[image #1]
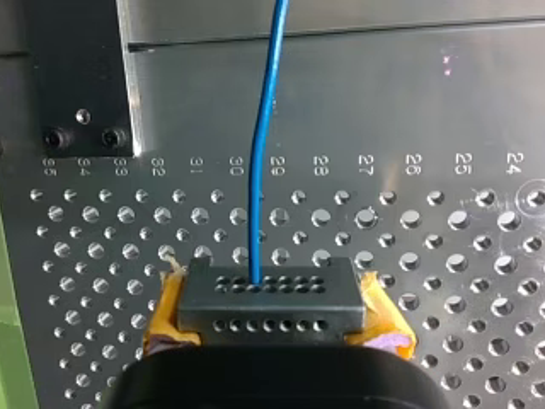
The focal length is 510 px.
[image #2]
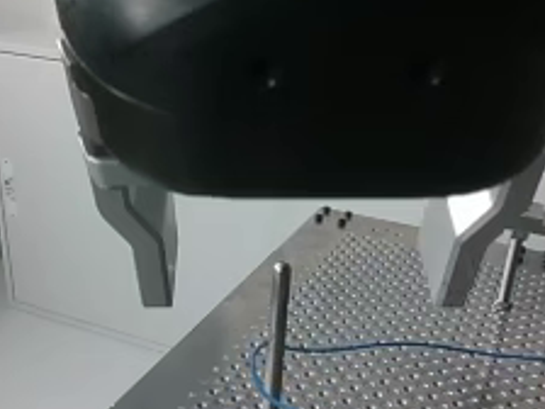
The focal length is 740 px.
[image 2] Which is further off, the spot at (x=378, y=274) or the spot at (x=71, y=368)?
spot at (x=71, y=368)
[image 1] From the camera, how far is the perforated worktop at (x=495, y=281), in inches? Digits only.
9.1
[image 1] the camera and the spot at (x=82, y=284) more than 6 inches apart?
yes
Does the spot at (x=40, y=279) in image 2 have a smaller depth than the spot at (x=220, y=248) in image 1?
no
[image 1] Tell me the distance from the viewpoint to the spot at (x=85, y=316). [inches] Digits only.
11.1
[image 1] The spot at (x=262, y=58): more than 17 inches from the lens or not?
no
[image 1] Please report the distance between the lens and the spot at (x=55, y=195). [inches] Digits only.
10.5
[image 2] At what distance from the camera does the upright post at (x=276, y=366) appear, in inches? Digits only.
19.1
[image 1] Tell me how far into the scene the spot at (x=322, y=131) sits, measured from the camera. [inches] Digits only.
9.0
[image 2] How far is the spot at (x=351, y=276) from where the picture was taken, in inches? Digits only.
31.3
